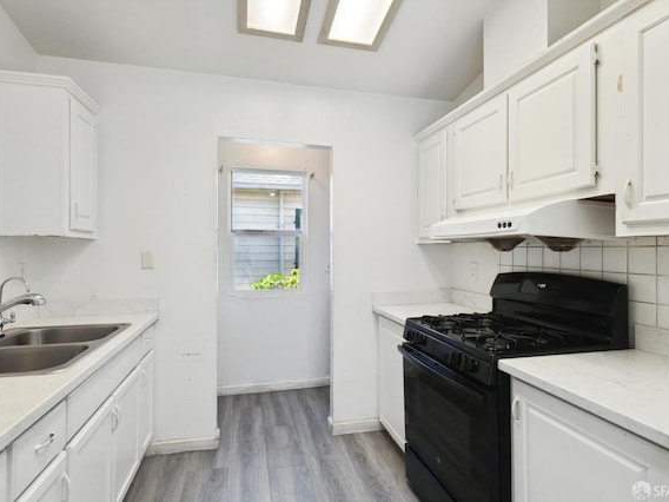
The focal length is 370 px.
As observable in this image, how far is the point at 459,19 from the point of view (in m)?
2.17

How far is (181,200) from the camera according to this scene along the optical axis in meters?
2.43

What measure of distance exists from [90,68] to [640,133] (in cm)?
284

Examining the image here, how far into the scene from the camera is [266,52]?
2307 millimetres

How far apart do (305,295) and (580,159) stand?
261cm

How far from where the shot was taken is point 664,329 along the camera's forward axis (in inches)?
55.9

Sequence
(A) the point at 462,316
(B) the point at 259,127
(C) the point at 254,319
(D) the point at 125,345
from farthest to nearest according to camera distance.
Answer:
(C) the point at 254,319
(B) the point at 259,127
(A) the point at 462,316
(D) the point at 125,345

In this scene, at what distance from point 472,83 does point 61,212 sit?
2.73 m

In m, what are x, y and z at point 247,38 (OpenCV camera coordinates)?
(-0.52, -1.27, 2.20)

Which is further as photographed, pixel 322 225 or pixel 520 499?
pixel 322 225

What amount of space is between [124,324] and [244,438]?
3.90 ft

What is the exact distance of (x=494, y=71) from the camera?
207 centimetres

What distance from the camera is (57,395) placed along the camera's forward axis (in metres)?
1.09

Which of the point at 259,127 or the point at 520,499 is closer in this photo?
the point at 520,499

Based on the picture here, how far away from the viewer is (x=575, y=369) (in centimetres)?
128

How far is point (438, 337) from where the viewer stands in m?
1.74

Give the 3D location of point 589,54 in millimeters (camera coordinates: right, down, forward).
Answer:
(947, -729, 1367)

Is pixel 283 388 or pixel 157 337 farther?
pixel 283 388

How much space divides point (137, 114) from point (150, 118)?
76mm

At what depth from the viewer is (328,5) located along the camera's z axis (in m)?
2.02

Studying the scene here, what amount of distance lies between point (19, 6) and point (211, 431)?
2666mm

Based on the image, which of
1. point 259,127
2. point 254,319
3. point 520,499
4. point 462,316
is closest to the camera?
point 520,499

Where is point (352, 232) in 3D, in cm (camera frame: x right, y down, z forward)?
(13, -13, 271)
